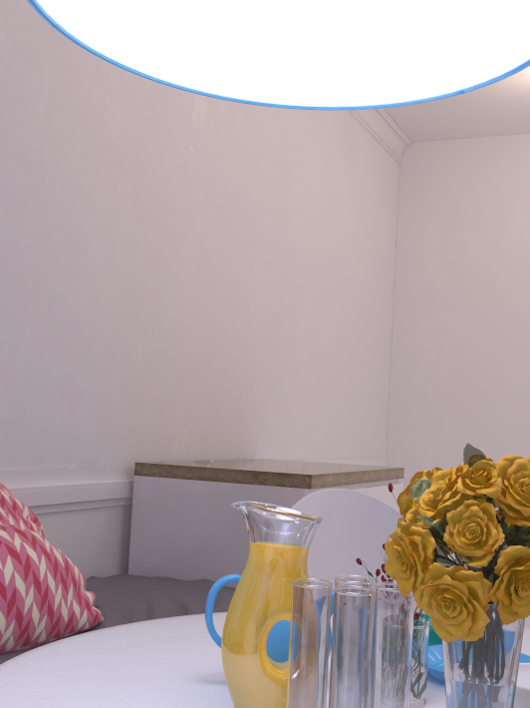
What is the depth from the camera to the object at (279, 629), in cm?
123.1
